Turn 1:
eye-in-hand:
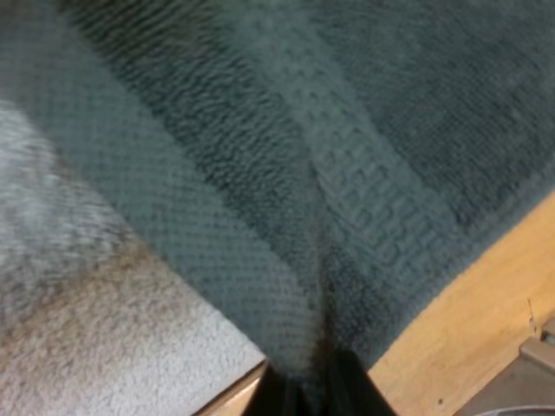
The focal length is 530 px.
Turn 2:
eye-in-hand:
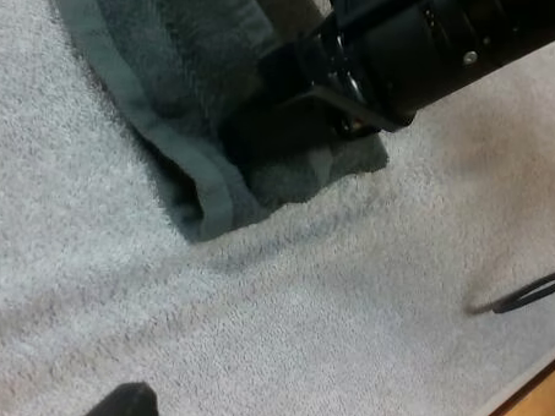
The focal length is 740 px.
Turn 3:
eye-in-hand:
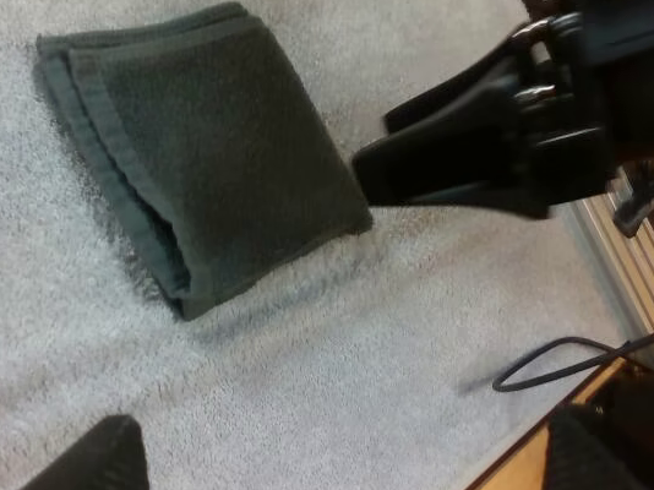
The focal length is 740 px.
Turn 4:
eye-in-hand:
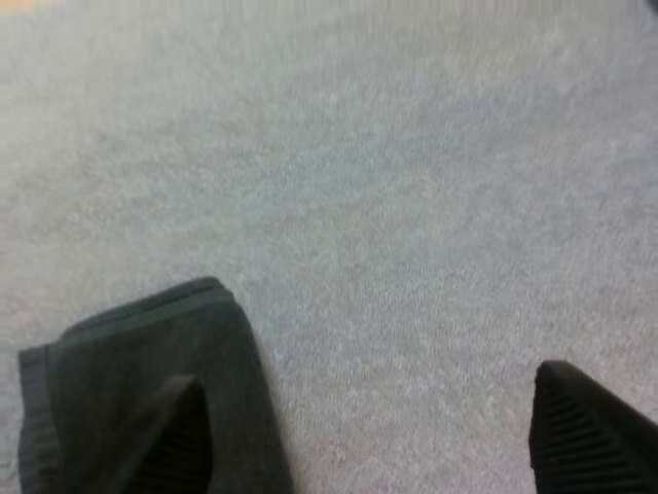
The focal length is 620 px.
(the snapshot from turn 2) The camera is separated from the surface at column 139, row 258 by 14.3 inches.
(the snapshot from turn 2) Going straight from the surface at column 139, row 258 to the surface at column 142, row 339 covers 1.5 inches.
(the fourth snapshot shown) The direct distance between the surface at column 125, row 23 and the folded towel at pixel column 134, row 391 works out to 12.1 inches.
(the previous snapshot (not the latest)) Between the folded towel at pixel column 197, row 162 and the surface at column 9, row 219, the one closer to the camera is the surface at column 9, row 219.
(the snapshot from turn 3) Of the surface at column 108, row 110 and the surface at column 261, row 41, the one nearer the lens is the surface at column 108, row 110.
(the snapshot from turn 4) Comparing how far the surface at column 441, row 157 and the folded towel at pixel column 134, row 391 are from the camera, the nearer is the folded towel at pixel column 134, row 391.
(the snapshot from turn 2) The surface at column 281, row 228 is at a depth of 16.1 inches.
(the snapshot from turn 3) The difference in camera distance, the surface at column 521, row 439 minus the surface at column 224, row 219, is 3.8 inches.
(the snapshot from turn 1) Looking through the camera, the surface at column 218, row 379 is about 7.5 inches away.
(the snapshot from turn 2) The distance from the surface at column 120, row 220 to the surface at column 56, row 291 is 1.8 inches.
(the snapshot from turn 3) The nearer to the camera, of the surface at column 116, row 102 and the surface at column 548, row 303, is the surface at column 116, row 102.
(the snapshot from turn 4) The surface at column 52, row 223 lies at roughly 17.5 inches from the camera.
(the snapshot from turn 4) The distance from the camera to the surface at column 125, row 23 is 20.3 inches.
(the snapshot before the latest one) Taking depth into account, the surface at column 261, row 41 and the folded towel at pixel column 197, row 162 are 3.8 inches apart.
